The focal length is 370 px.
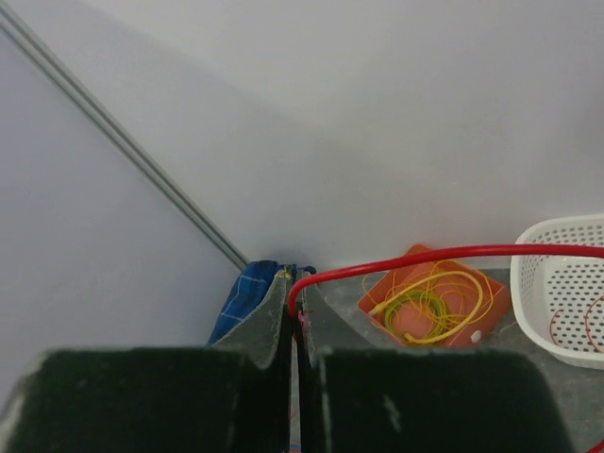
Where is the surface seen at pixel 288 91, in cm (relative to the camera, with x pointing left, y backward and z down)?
(1.9, -58.5, -21.6)

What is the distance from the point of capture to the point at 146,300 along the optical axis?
2.681ft

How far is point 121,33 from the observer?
0.605 meters

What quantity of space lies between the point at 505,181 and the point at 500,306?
0.206 metres

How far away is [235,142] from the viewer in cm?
71.1

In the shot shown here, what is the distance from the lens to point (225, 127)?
2.259ft

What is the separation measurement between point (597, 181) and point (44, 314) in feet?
3.048

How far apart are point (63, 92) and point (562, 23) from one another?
2.672 feet

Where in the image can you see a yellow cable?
(425, 302)

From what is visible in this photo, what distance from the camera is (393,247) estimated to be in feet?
2.617

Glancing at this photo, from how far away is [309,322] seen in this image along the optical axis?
93 millimetres

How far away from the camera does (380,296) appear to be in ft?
2.437

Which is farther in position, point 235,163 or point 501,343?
point 235,163

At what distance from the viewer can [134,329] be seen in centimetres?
78.7

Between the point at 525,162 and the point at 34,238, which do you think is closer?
the point at 525,162

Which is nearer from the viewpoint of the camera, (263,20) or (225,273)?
(263,20)

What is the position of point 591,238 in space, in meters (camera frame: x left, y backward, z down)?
(-0.473, -0.594, 0.018)

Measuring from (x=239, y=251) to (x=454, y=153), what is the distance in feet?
2.097
